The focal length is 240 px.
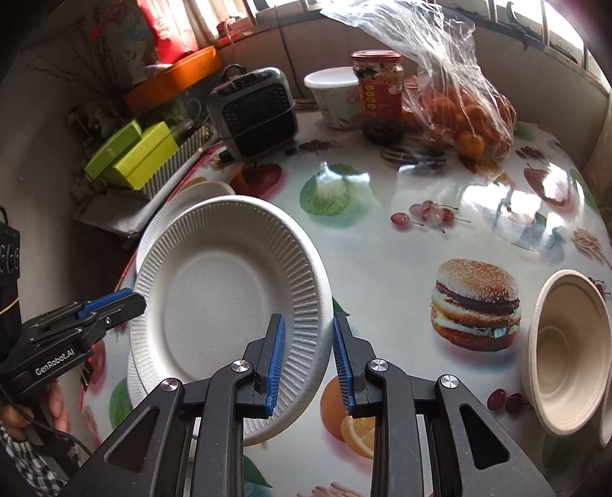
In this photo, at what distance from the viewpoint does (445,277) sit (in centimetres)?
18.1

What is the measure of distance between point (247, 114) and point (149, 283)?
0.802 feet

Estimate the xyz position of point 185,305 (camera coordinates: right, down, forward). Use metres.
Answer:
(-0.090, 0.034, 0.159)

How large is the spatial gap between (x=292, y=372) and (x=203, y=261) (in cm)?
10.4

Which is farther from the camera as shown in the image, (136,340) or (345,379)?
(136,340)

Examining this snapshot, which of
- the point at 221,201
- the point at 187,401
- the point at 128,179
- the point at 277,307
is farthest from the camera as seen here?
the point at 128,179

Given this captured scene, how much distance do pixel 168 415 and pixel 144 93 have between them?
68.3 centimetres

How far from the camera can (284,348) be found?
123 mm

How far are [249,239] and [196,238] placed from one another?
0.163 ft

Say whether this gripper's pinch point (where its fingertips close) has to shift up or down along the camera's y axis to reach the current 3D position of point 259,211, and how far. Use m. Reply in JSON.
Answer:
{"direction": "up", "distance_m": 0.068}

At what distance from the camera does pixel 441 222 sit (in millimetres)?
209

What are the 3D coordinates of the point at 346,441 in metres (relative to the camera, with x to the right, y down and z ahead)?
(0.031, 0.134, 0.135)

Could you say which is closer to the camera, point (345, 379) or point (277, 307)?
point (345, 379)

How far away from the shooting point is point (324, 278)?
0.124 m

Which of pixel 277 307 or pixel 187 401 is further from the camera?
pixel 277 307

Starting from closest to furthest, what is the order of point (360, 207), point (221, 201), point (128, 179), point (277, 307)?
point (277, 307) → point (221, 201) → point (360, 207) → point (128, 179)

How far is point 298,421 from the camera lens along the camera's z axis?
0.497 feet

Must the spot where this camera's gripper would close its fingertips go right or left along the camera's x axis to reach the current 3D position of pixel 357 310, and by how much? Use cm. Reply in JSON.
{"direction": "right", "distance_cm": 4.1}

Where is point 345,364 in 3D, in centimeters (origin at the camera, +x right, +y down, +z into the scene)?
(1.5, 3.9, 8.2)

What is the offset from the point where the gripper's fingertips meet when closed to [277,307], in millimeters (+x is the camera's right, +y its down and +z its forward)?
(-17, -9, 7)

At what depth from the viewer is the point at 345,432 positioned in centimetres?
13.9

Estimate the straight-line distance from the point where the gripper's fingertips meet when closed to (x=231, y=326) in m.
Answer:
0.051

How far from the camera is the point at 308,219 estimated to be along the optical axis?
251 millimetres

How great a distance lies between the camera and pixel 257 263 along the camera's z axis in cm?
15.1

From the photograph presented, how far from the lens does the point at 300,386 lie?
0.109 metres

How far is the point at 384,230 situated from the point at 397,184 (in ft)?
0.237

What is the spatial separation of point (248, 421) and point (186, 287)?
0.351 feet
